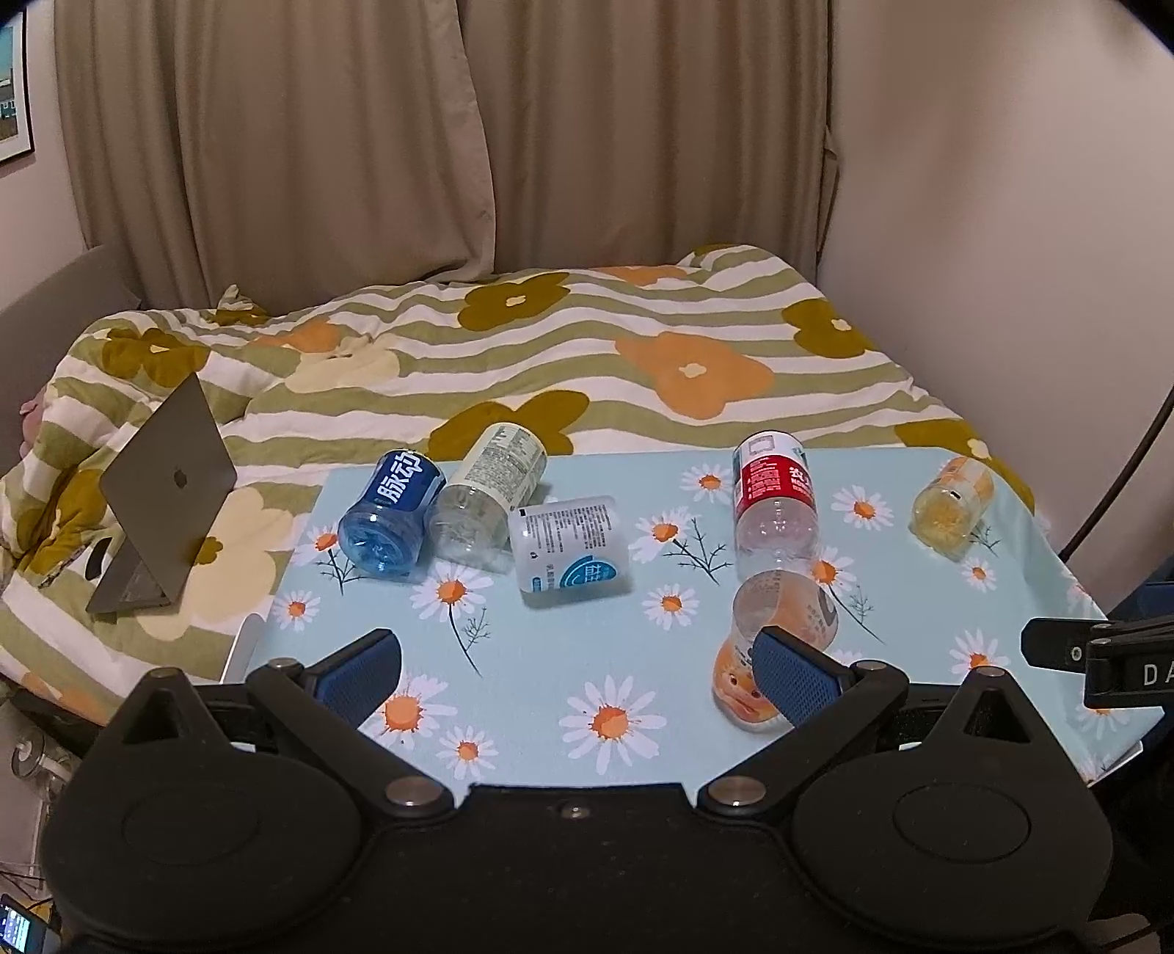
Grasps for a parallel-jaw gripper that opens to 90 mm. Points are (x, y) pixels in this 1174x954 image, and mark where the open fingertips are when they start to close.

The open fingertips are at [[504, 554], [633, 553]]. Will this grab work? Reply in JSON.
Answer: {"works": true}

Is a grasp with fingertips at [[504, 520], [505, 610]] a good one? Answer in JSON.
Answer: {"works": false, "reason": "blocked"}

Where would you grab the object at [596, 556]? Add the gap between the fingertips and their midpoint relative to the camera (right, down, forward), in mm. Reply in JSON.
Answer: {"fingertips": [[504, 557], [632, 548]], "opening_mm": 90, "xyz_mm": [-7, 30, 381]}

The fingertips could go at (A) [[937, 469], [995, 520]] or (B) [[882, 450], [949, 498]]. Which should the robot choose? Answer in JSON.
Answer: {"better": "A", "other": "finger_hits_object"}

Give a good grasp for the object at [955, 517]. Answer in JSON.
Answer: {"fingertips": [[924, 479], [988, 530]]}

